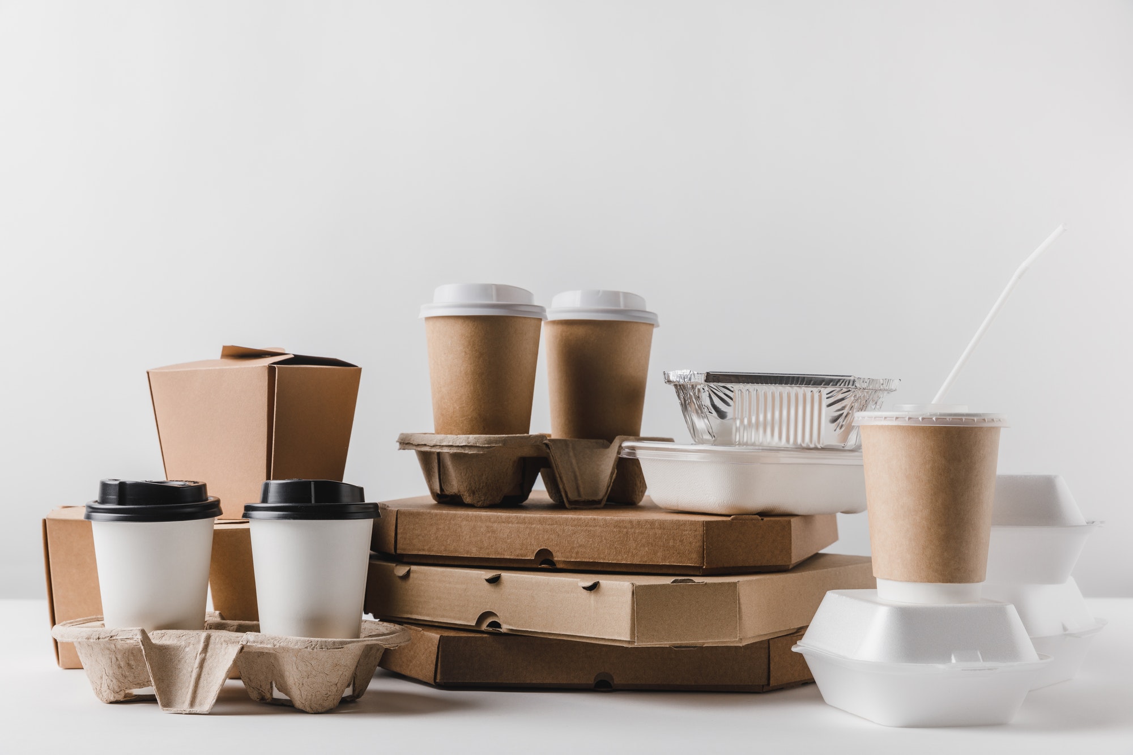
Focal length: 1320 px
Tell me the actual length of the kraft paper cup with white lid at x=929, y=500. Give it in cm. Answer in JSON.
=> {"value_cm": 12.5}
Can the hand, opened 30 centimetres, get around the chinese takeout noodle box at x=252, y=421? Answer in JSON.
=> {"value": true}
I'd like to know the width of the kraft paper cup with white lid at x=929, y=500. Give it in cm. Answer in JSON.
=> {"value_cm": 8.0}
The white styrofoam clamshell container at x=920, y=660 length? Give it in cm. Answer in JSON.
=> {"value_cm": 15.4}
